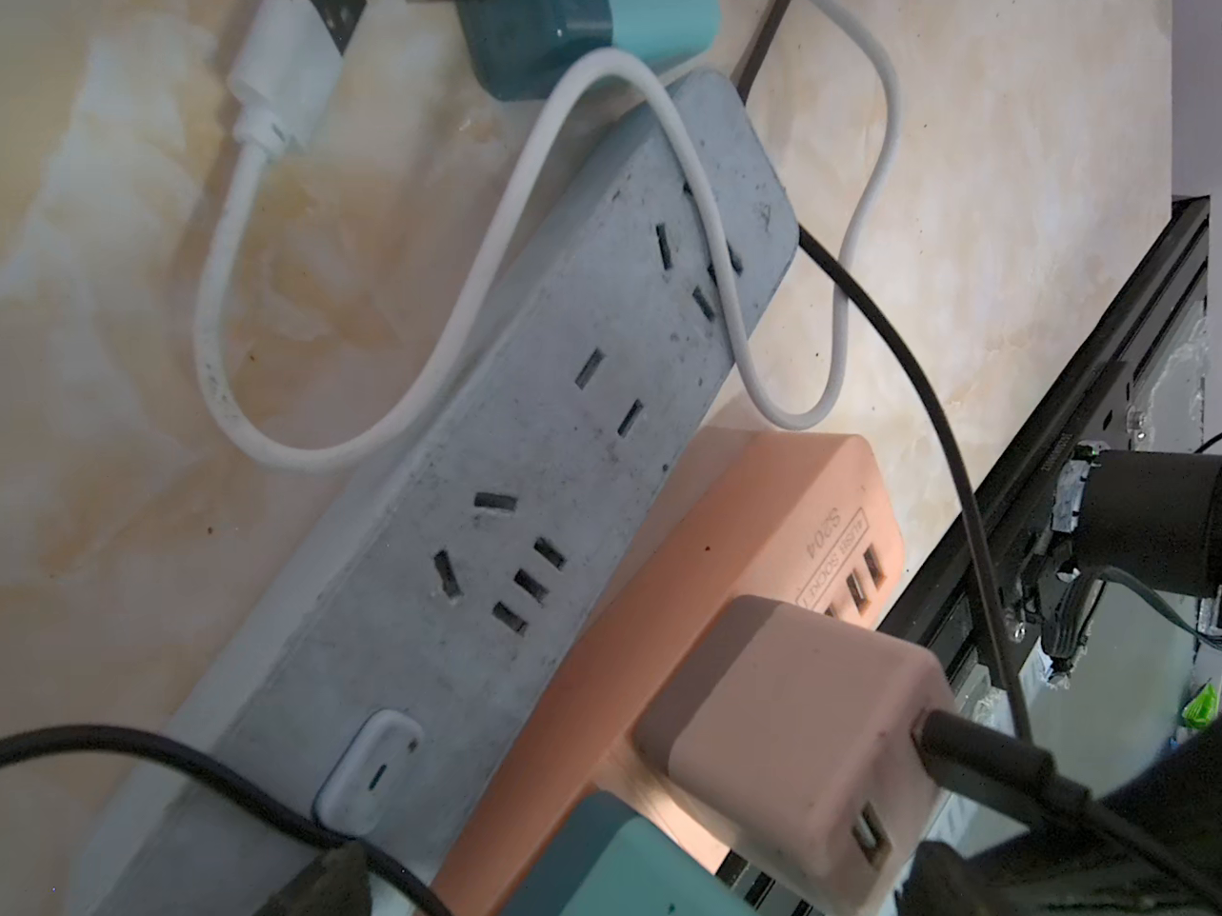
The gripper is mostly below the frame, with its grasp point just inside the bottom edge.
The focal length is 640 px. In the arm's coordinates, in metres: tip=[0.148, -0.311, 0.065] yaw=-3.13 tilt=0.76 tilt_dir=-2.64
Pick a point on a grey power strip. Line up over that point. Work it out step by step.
Grey power strip: pixel (425, 610)
Spot straight below the gripper: (586, 859)
Offset right in the image ≈ -0.018 m
Offset up in the image ≈ 0.038 m
Image right, in the arm's axes = (cos(yaw), sin(yaw)) = (cos(-3.13), sin(-3.13)) = (-1.000, -0.012)
Image up, in the arm's axes = (-sin(yaw), cos(yaw)) = (0.012, -1.000)
Move = offset right × image right + offset up × image up = -0.018 × (-1.000, -0.012) + 0.038 × (0.012, -1.000) = (0.018, -0.038) m
Target = tip + move = (0.148, -0.311) + (0.018, -0.038) = (0.166, -0.349) m
Distance to move = √(0.018² + (-0.038)²) = 0.042 m
Already lined up (within 0.02 m)? 0.042 ≥ 0.02, so no
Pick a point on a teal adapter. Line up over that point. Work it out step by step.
Teal adapter: pixel (533, 19)
Spot straight below the gripper: (586, 859)
Offset right in the image ≈ 0.009 m (measured in the arm's xy plane; from this camera angle, the point appears left of the landing spot)
Offset up in the image ≈ 0.128 m
Image right, in the arm's axes = (cos(yaw), sin(yaw)) = (cos(-3.13), sin(-3.13)) = (-1.000, -0.012)
Image up, in the arm's axes = (-sin(yaw), cos(yaw)) = (0.012, -1.000)
Move = offset right × image right + offset up × image up = 0.009 × (-1.000, -0.012) + 0.128 × (0.012, -1.000) = (-0.007, -0.128) m
Target = tip + move = (0.148, -0.311) + (-0.007, -0.128) = (0.141, -0.439) m
Distance to move = √((-0.007)² + (-0.128)²) = 0.128 m
Already lined up (within 0.02 m)? 0.128 ≥ 0.02, so no
